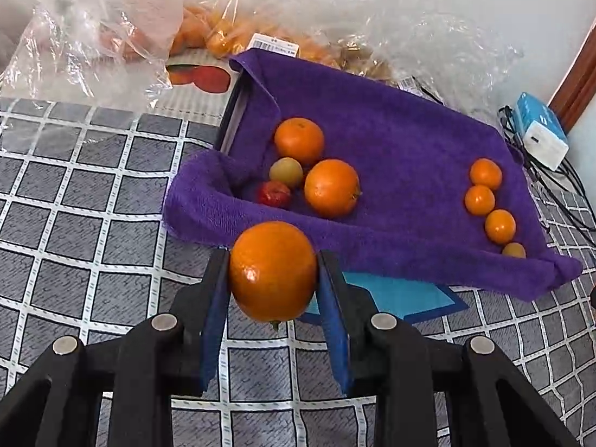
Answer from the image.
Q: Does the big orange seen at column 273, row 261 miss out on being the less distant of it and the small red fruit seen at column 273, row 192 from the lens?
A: No.
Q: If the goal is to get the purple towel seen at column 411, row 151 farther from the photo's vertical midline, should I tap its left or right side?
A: Left.
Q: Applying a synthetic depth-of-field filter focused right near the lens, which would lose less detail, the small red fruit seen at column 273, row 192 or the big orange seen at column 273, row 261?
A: The big orange.
